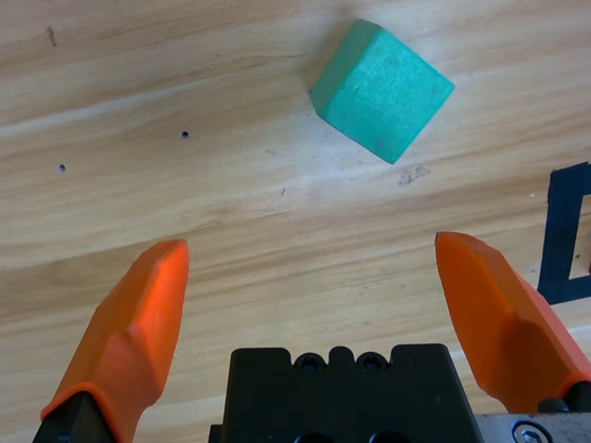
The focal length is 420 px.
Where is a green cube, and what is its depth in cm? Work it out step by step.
Pixel: (376, 92)
Edges: (348, 136), (408, 49)
Apparent size = √((408 − 348)² + (136 − 49)²) = 106 px
Actual size ≈ 3.9 cm
Distance = focal length × actual size / apparent size = 420 × 3.9 / 106 = 15.5 cm
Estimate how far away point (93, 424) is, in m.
0.08
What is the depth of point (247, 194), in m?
0.23
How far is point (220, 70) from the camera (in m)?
0.19
